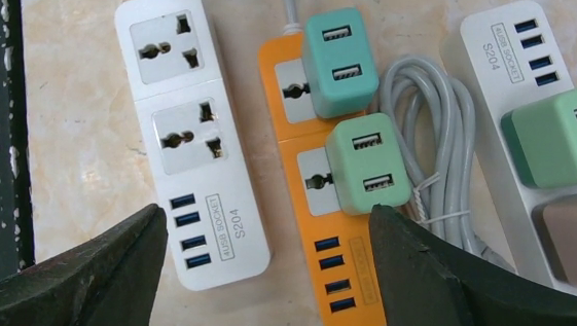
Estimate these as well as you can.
1. Depth reading at the point at (494, 143)? Answer in cm. Roughly is fine. Say it as you would aloud.
twenty-four centimetres
2. depth from camera for the point at (44, 194)
Answer in cm. Roughly is fine. Say it as you would aloud.
twenty-six centimetres
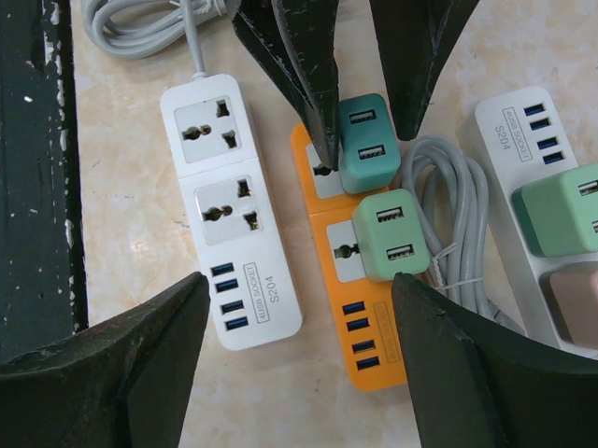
3. Depth reading at the point at (577, 292)? Answer in cm. Roughly is fine. Say it as you would aloud.
nineteen centimetres
4. depth from camera for the point at (477, 200)
Answer in cm. Roughly is fine. Say it as you would aloud.
twenty-three centimetres
